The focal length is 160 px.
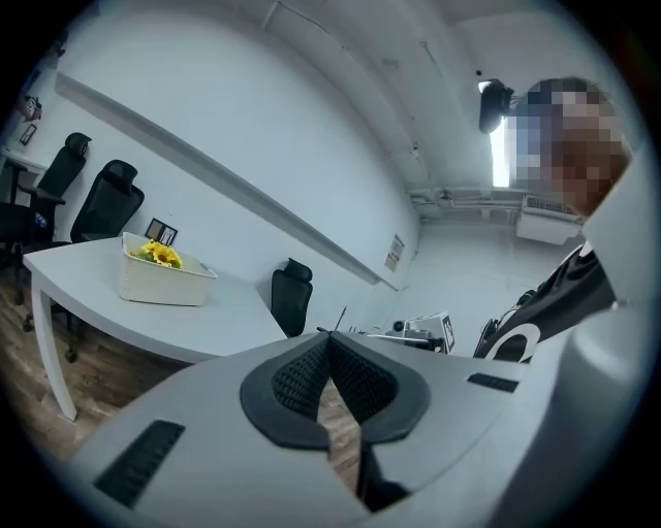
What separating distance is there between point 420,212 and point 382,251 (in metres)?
1.442

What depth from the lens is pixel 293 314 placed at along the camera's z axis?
54.28 inches

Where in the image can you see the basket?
(160, 285)

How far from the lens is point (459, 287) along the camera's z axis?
204.7 cm

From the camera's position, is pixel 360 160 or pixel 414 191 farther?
pixel 414 191

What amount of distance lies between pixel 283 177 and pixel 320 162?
0.433 meters

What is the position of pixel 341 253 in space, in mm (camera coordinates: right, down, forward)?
(147, -73, 1848)

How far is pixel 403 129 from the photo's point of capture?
136.6 cm

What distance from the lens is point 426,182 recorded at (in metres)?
2.075

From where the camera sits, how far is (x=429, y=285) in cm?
241.9

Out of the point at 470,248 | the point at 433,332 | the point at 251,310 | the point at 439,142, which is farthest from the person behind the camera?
the point at 470,248

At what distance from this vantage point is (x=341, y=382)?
89 mm

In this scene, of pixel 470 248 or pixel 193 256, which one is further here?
pixel 470 248

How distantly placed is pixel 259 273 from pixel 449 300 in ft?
8.856

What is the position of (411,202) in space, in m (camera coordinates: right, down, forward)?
(1.505, -1.037, 2.558)

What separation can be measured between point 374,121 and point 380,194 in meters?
0.985

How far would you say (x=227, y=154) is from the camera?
2.861 ft

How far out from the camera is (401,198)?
7.585ft
